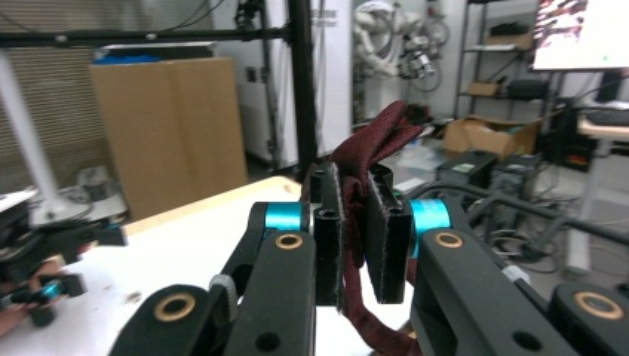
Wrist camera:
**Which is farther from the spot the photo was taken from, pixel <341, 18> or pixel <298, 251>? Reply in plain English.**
From the camera's viewpoint, the farther of pixel <341, 18> and pixel <298, 251> is pixel <341, 18>.

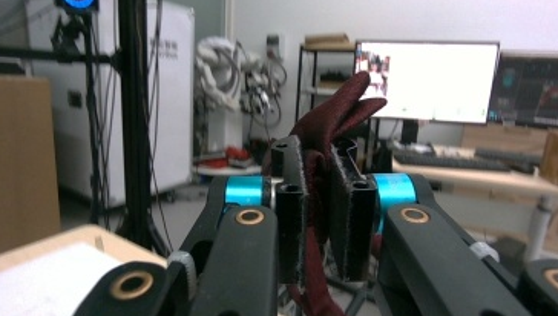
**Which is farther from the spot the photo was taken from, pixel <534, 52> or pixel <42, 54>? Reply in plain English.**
From the camera's viewpoint, the farther of pixel <534, 52> and pixel <42, 54> is pixel <534, 52>.

